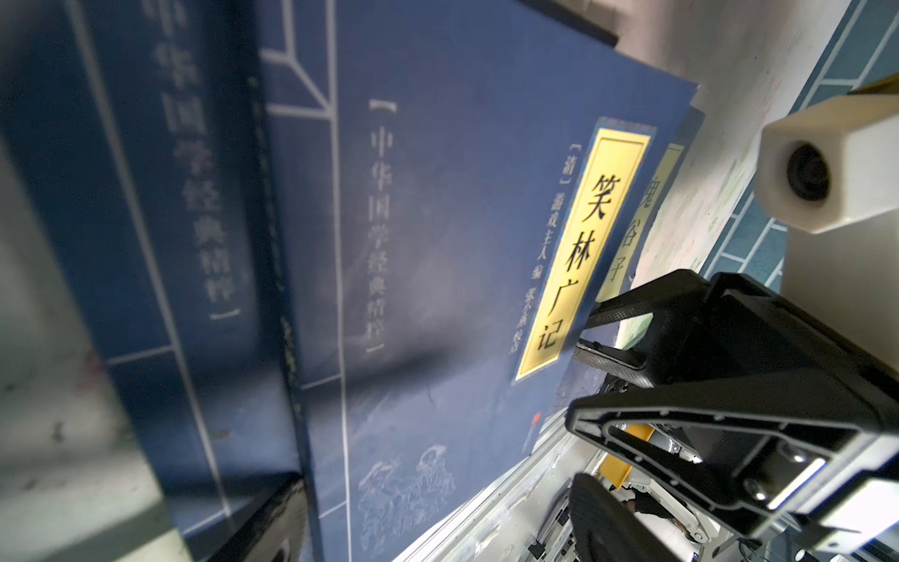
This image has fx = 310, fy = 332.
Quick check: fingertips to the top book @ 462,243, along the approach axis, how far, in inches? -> ~0.6 inches
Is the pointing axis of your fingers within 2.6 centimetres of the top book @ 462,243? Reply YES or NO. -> NO
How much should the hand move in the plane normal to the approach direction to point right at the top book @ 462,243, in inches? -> 0.3 inches to the right, then 2.6 inches up
